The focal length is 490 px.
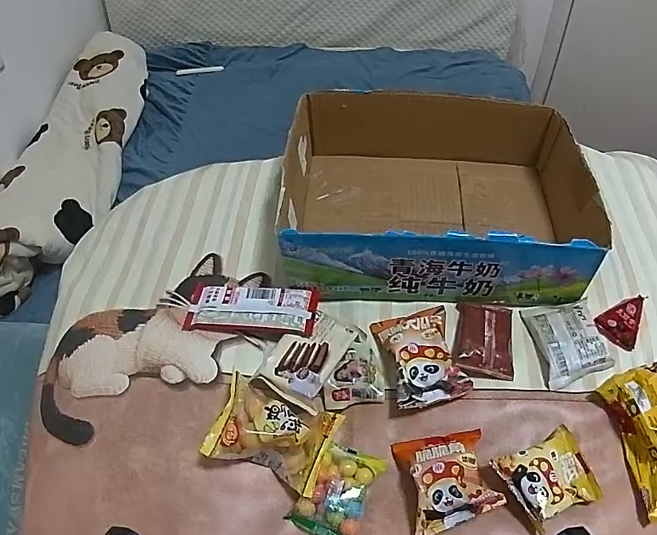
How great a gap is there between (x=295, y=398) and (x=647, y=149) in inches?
94.92

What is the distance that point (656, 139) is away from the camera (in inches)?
78.57

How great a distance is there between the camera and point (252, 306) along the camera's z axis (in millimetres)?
503

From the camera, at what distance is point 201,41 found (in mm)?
1675

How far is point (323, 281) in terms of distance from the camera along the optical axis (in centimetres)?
50.6

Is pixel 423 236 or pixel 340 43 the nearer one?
pixel 423 236

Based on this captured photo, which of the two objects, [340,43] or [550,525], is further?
[340,43]

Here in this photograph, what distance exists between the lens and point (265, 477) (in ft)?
1.379

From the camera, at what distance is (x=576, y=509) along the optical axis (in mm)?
380

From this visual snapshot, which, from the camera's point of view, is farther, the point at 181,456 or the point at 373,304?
the point at 373,304

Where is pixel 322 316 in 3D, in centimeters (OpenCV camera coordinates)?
(-0.6, 5.0, 50.1)

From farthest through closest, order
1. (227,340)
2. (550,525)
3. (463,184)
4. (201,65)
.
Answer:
(201,65), (463,184), (227,340), (550,525)

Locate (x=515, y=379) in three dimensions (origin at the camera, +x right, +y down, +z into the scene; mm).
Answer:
(190, 108, 463)

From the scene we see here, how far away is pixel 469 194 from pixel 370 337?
0.819 ft

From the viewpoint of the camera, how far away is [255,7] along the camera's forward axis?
1595 millimetres

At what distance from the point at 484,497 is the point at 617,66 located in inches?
81.67

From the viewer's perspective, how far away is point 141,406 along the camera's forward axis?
1.470 ft

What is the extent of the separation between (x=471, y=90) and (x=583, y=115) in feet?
2.874

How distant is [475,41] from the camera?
5.474 feet

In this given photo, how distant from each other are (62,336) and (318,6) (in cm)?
151.8

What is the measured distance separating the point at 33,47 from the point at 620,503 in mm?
1646

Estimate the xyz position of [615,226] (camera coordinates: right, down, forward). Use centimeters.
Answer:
(36.9, -7.2, 56.3)

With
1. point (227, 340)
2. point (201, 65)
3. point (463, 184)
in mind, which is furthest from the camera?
point (201, 65)
